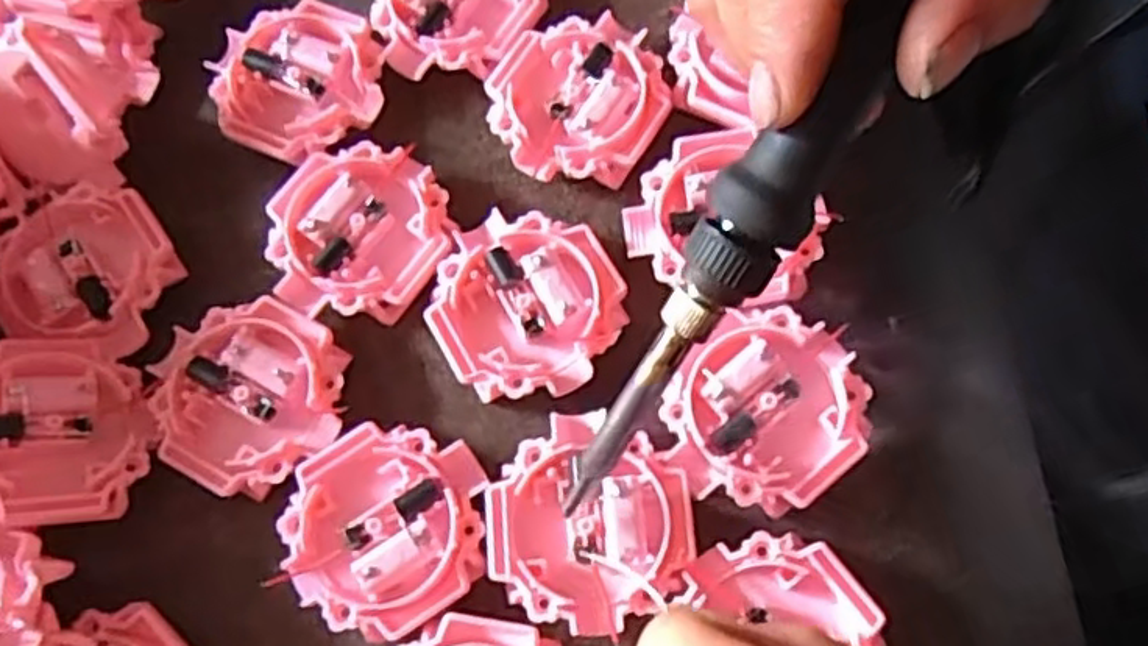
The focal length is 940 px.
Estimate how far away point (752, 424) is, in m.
0.243
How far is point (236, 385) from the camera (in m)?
0.256
